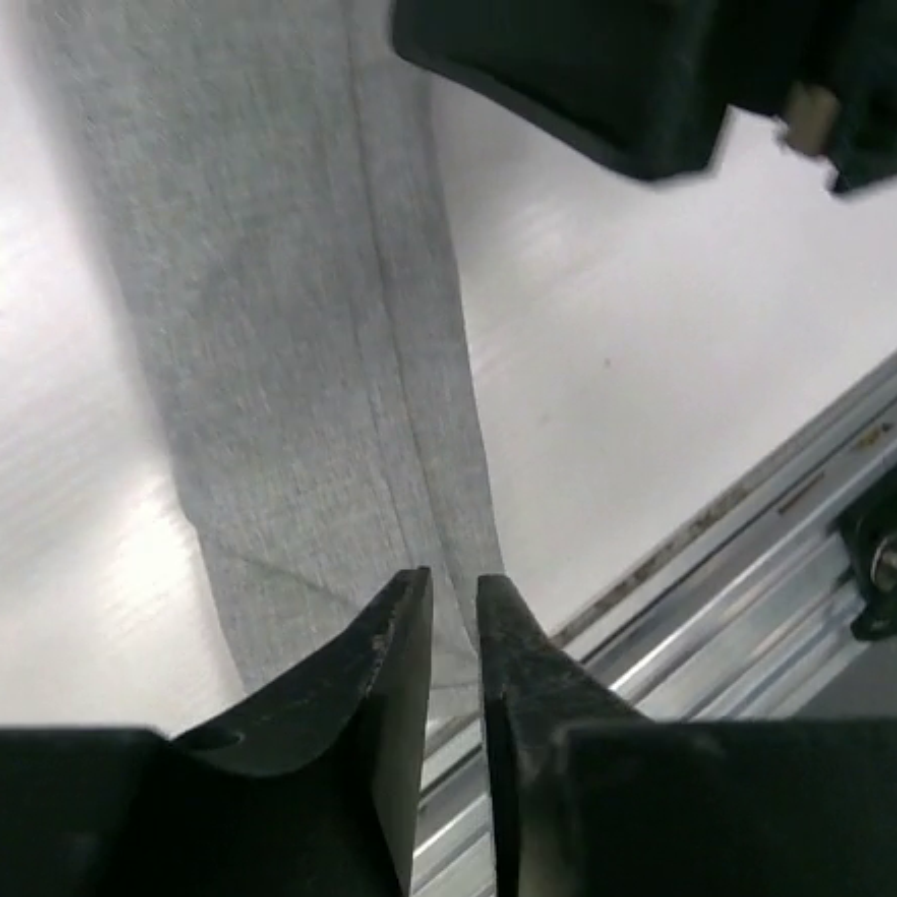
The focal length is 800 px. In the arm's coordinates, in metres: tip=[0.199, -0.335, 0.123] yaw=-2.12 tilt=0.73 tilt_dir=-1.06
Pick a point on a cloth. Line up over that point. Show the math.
Cloth: pixel (255, 133)
Going straight down, the gripper lands at: (333, 477)
Offset right in the image ~ -0.014 m
Offset up in the image ~ 0.094 m
Image right, in the arm's axes = (cos(yaw), sin(yaw)) = (cos(-2.12), sin(-2.12)) = (-0.522, -0.853)
Image up, in the arm's axes = (-sin(yaw), cos(yaw)) = (0.853, -0.522)
Move = offset right * image right + offset up * image up = -0.014 * (-0.522, -0.853) + 0.094 * (0.853, -0.522) = (0.087, -0.037) m
Target = tip + move = (0.199, -0.335) + (0.087, -0.037) = (0.286, -0.372) m
Length of the move = sqrt(0.087**2 + (-0.037)**2) = 0.095 m
Lined up before the move (within 0.02 m)? 0.095 >= 0.02, so no
